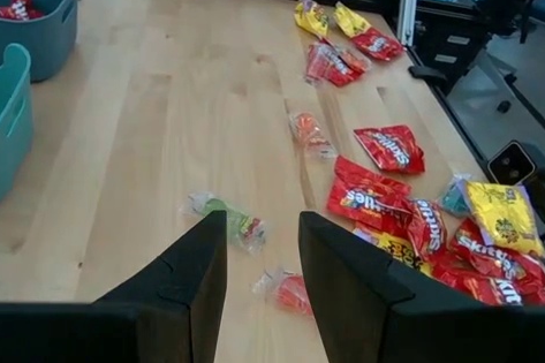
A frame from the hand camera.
Along the line the hand is pointing, how far ahead of the fingertips does the red candy packet located at [387, 142] lie? (in mm) Number only.
310
left or right to line up w/ the red candy packet located at [387, 142]?
right
In image terms, is the yellow candy packet located at [500, 205] left of the end effector?
No
How much further along its pointing direction must the tool tip go to reach the level of the yellow candy packet located at [500, 205]? (in mm) Number only.
232
